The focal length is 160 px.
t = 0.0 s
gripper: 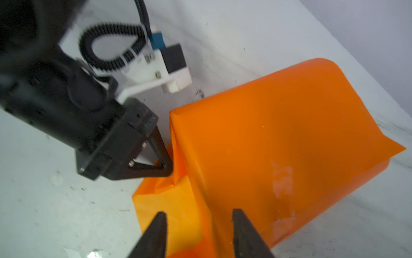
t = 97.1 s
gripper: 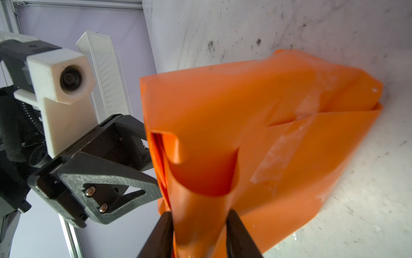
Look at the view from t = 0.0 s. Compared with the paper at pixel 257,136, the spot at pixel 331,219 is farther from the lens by 7.2 cm.
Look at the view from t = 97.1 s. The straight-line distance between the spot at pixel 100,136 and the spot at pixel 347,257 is 23.9 cm.
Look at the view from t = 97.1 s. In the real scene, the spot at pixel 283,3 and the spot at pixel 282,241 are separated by 24.0 cm, point to point.
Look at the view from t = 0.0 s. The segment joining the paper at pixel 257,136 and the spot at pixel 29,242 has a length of 27.4 cm.
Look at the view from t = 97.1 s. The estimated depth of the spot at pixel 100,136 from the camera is 15.1 cm.
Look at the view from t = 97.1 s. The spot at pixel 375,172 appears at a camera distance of 11.5 cm.
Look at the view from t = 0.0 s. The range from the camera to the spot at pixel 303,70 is 19.3 cm.
